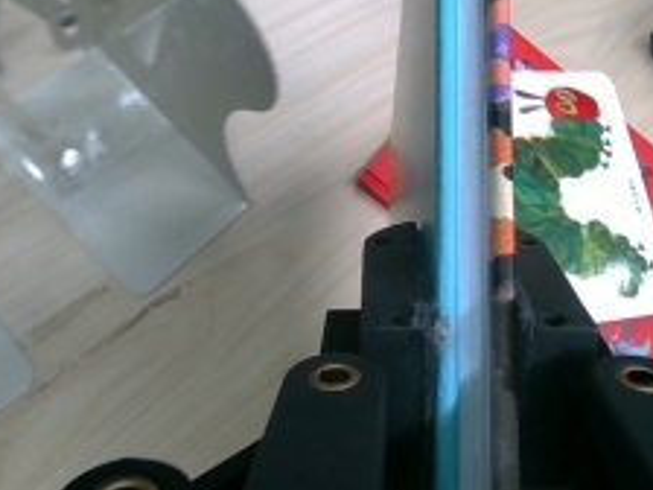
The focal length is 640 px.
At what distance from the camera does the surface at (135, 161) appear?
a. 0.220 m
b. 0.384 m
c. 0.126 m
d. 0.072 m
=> b. 0.384 m
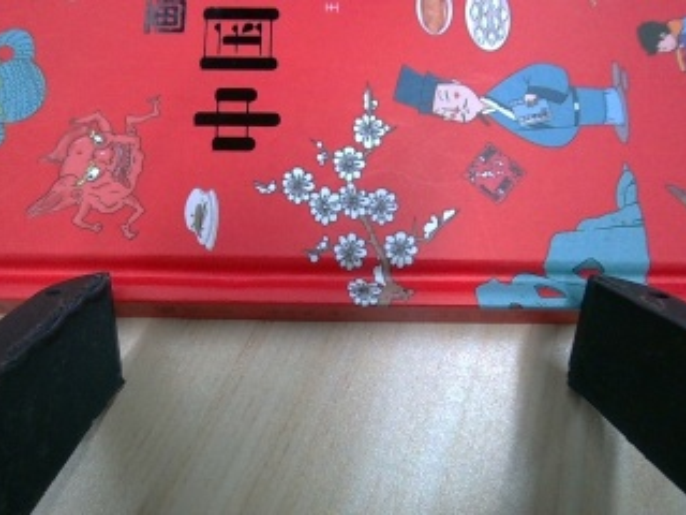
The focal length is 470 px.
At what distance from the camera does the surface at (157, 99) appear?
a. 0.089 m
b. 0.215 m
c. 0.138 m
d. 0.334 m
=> a. 0.089 m
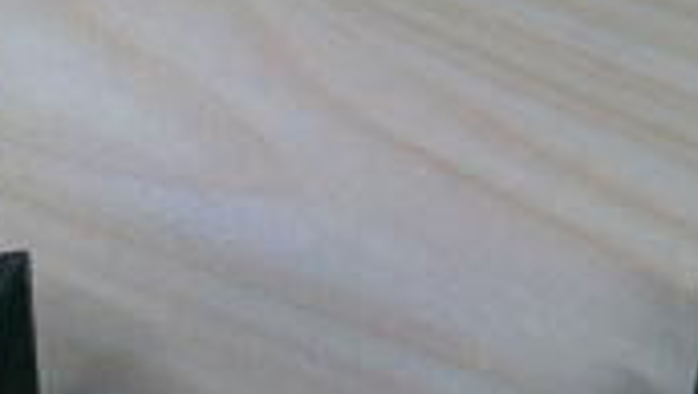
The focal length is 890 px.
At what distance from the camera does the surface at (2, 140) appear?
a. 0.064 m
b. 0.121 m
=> b. 0.121 m
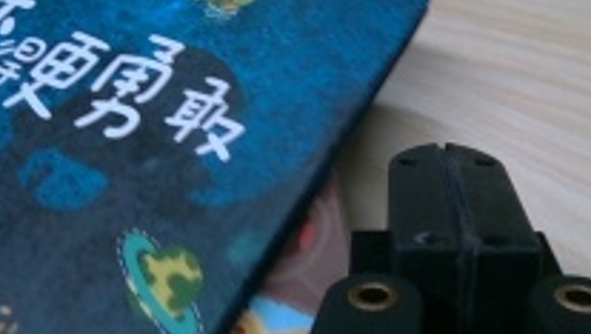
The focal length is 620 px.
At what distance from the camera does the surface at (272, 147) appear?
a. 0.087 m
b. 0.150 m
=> b. 0.150 m
